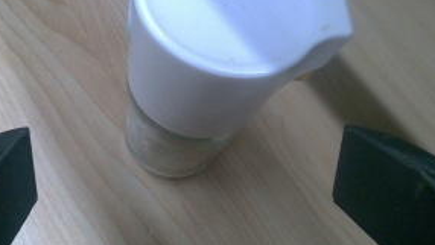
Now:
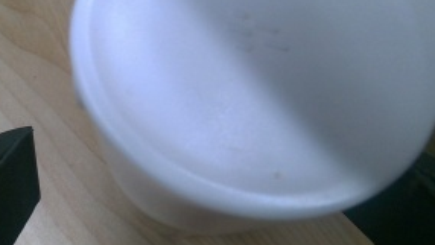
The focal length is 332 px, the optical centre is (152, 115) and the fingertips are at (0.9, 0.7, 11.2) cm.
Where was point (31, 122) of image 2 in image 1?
[56, 86]
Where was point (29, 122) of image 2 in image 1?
[55, 86]
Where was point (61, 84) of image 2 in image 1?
[83, 60]
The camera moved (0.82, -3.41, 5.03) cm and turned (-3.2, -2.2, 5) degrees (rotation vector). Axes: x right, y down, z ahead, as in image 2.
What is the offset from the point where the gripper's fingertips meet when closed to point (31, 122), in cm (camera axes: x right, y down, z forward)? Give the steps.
In image 1: (56, 86)
Lens distortion: small
Without the rotation = (56, 86) rotated by (3.2, 2.2, -5) degrees = (66, 76)
Disparity in y = 76 - 122 = -46 px
Pixels from centre = 76 - 115 = -39 px
Depth = (focal length * move down - pixels from centre * move ahead) / disparity = (332 * (-3.41) - (-39) * 5.03) / (-46) = (-1132.12 - (-196.17)) / (-46) = -935.95 / (-46) = 20.3 cm
Right of the camera = (x - centre x) * depth / focal length = (31 - 152) * 20.3 / 332 = -7.4 cm
Down from the camera = (y - centre y) * depth / focal length = (122 - 115) * 20.3 / 332 = 0.4 cm
From the fingertips = (right, down, depth) - fingertips = (-7.4, 0.4, 20.3) - (0.9, 0.7, 11.2) = (-8.3, -0.3, 9.1) cm
Would the fingertips close on that exact spot? no
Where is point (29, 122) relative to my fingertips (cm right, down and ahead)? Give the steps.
In image 1: (55, 86)
Lens distortion: small
Without the rotation = (55, 86) rotated by (3.2, 2.2, -5) degrees = (65, 76)
Disparity in y = 76 - 122 = -46 px
Pixels from centre = 76 - 115 = -39 px
Depth = (focal length * move down - pixels from centre * move ahead) / disparity = (332 * (-3.41) - (-39) * 5.03) / (-46) = (-1132.12 - (-196.17)) / (-46) = -935.95 / (-46) = 20.3 cm
Right of the camera = (x - centre x) * depth / focal length = (29 - 152) * 20.3 / 332 = -7.5 cm
Down from the camera = (y - centre y) * depth / focal length = (122 - 115) * 20.3 / 332 = 0.4 cm
From the fingertips = (right, down, depth) - fingertips = (-7.5, 0.4, 20.3) - (0.9, 0.7, 11.2) = (-8.4, -0.3, 9.1) cm
Would the fingertips close on that exact spot? no
